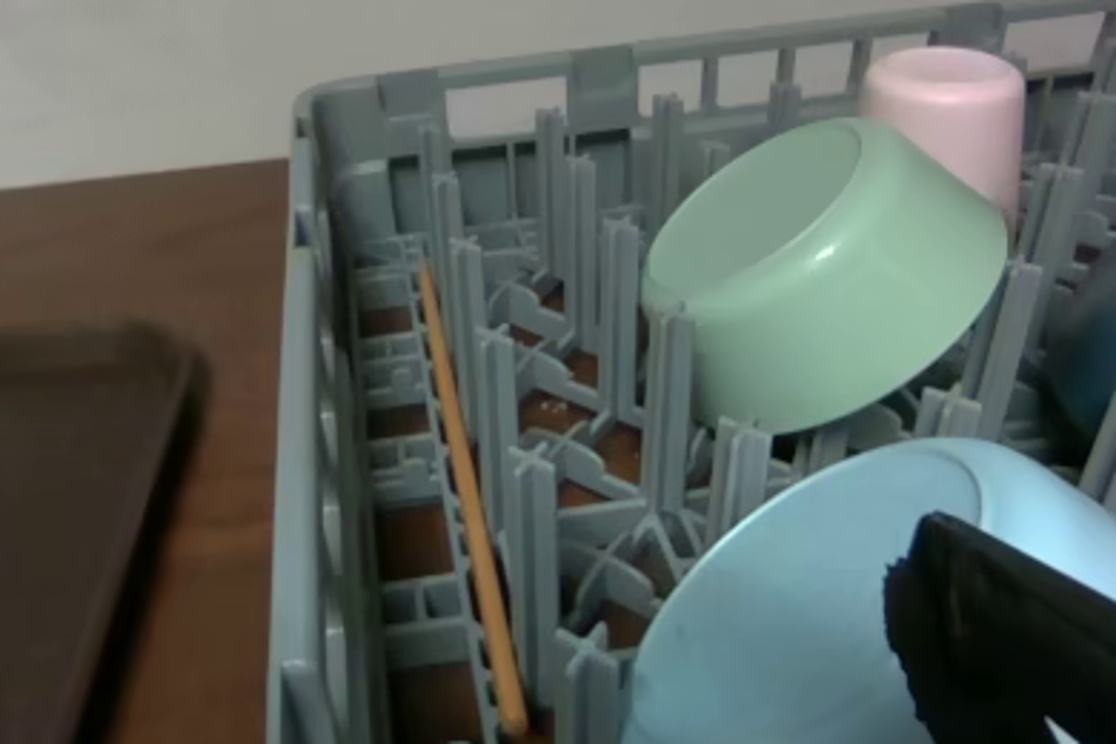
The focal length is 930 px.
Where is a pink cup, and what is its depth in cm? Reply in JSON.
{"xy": [942, 93], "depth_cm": 35.1}
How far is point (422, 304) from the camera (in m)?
0.436
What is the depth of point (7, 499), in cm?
37.1
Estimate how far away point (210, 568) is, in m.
0.330
